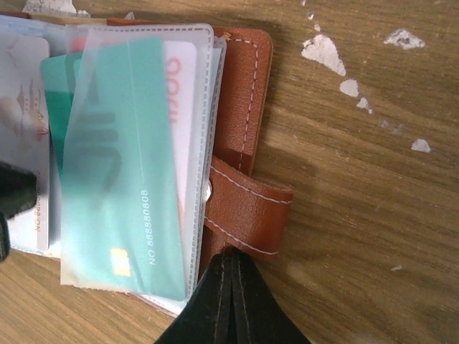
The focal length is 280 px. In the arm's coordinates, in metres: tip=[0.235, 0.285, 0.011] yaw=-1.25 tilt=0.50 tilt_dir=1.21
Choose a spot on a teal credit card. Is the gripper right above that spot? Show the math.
Teal credit card: pixel (120, 239)
Going straight down, the gripper lands at: (234, 266)
Gap right in the picture ≈ -0.038 m
Gap up in the picture ≈ 0.009 m
Picture right, in the arm's axes = (cos(yaw), sin(yaw)) = (cos(-1.25), sin(-1.25)) = (0.315, -0.949)
Picture up, in the arm's axes = (-sin(yaw), cos(yaw)) = (0.949, 0.315)
Move = gap right × picture right + gap up × picture up = -0.038 × (0.315, -0.949) + 0.009 × (0.949, 0.315) = (-0.003, 0.039) m
Target = tip + move = (0.235, 0.285) + (-0.003, 0.039) = (0.232, 0.324) m
Distance to move = √((-0.003)² + 0.039²) = 0.039 m
Lined up (within 0.02 m)? 0.039 ≥ 0.02, so no
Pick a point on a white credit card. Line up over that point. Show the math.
White credit card: pixel (24, 129)
Going straight down, the gripper lands at: (234, 266)
Gap right in the picture ≈ -0.082 m
Gap up in the picture ≈ 0.048 m
Picture right, in the arm's axes = (cos(yaw), sin(yaw)) = (cos(-1.25), sin(-1.25)) = (0.315, -0.949)
Picture up, in the arm's axes = (-sin(yaw), cos(yaw)) = (0.949, 0.315)
Move = gap right × picture right + gap up × picture up = -0.082 × (0.315, -0.949) + 0.048 × (0.949, 0.315) = (0.020, 0.093) m
Target = tip + move = (0.235, 0.285) + (0.020, 0.093) = (0.255, 0.378) m
Distance to move = √(0.020² + 0.093²) = 0.095 m
Lined up before the move (within 0.02 m)? 0.095 ≥ 0.02, so no
